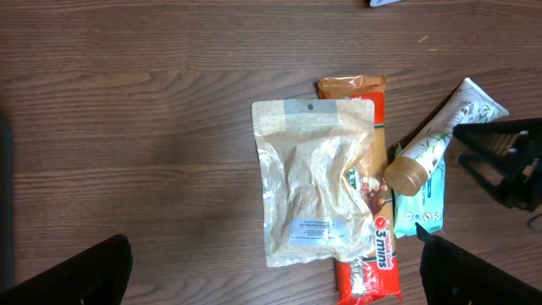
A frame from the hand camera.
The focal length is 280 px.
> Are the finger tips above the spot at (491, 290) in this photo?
Yes.
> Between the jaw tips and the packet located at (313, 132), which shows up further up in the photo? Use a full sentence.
The packet located at (313, 132) is further up in the photo.
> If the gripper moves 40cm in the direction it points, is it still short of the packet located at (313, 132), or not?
No
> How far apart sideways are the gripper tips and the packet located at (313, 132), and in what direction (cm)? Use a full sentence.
With respect to the gripper tips, the lateral displacement of the packet located at (313, 132) is 5.3cm to the right.
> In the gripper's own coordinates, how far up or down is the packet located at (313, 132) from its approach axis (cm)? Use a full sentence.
The up/down offset of the packet located at (313, 132) from the tool axis, in the end effector's frame, is 6.0cm down.
